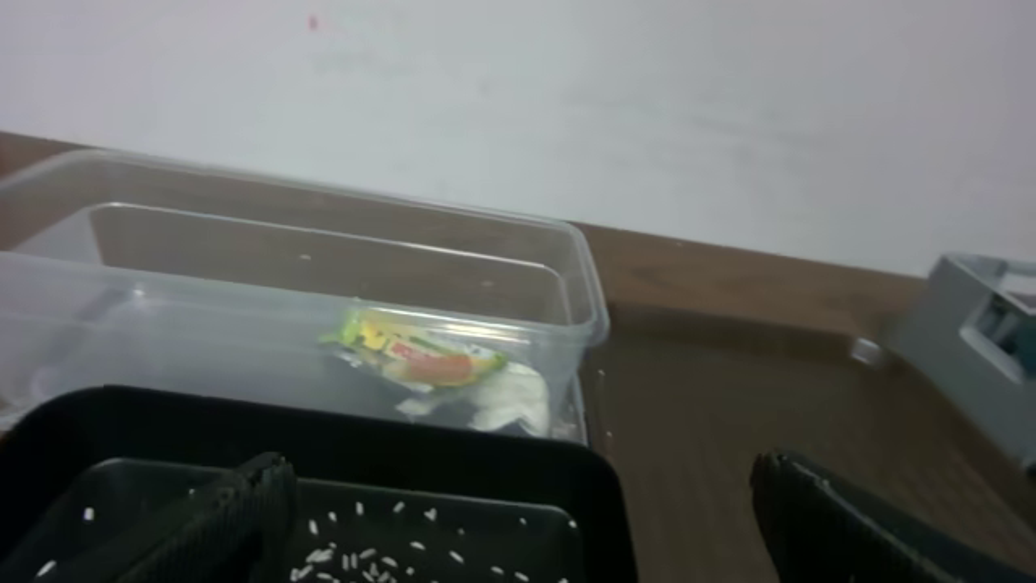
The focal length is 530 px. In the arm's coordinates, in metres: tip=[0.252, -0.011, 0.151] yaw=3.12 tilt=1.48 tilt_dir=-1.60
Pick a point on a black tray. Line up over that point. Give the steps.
Black tray: at (114, 451)
Going straight down, the gripper lands: below the picture
Error right in the picture ~ -0.177 m
Error up in the picture ~ 0.116 m
Picture right, in the arm's axes = (cos(yaw), sin(yaw)) = (cos(3.12), sin(3.12)) = (-1.000, 0.022)
Picture up, in the arm's axes = (-sin(yaw), cos(yaw)) = (-0.022, -1.000)
Move = error right * picture right + error up * picture up = -0.177 * (-1.000, 0.022) + 0.116 * (-0.022, -1.000) = (0.174, -0.120) m
Goal = tip + move = (0.252, -0.011) + (0.174, -0.120) = (0.426, -0.131) m
Length of the move = sqrt(0.174**2 + (-0.120)**2) = 0.211 m
Lined up before moving (within 0.02 m)? 0.211 >= 0.02, so no
